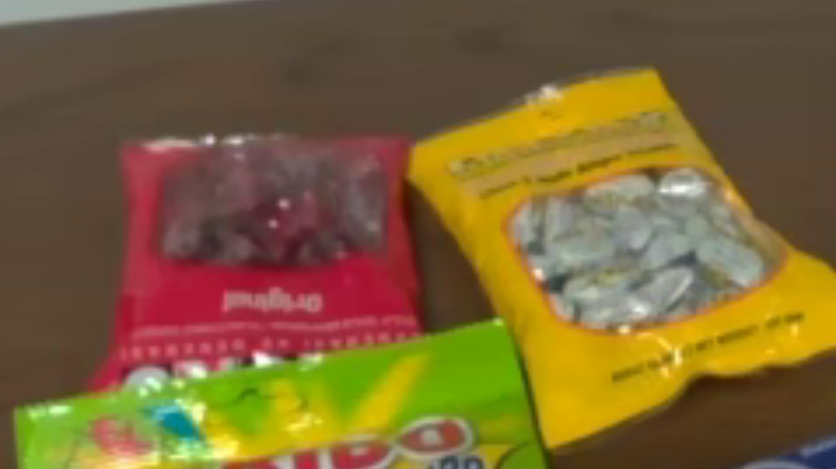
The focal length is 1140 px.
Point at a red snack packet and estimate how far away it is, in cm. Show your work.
Pixel: (271, 253)
Edges: (128, 264), (411, 249)
Size in the image = √((411 − 128)² + (264 − 249)²) = 283 px
Real size ≈ 9.2 cm
Distance = focal length × real size ÷ size in the image = 1140 × 9.2 ÷ 283 = 37.1 cm
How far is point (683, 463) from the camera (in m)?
0.322
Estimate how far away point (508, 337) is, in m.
0.340
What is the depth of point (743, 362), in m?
0.333
